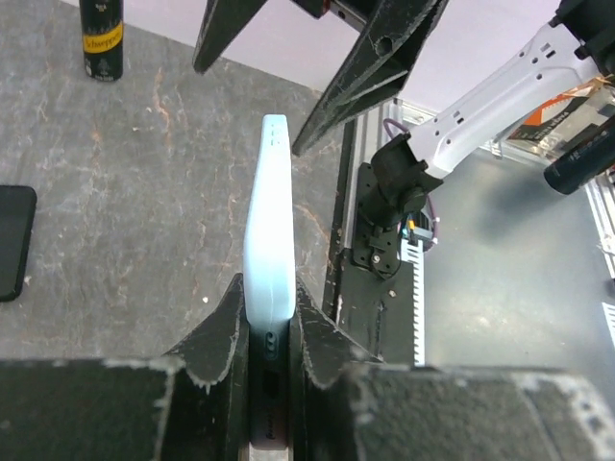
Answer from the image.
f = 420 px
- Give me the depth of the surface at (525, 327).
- 65.2cm from the camera.
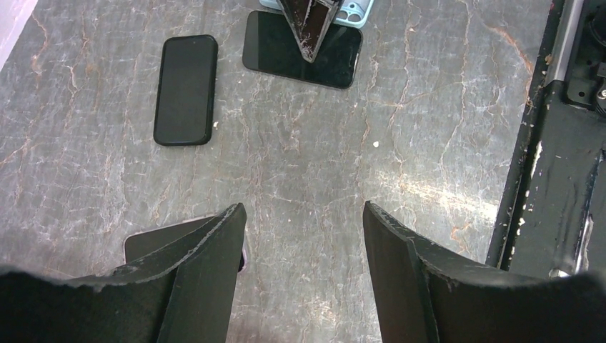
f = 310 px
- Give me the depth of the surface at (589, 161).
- 33.6cm from the camera.
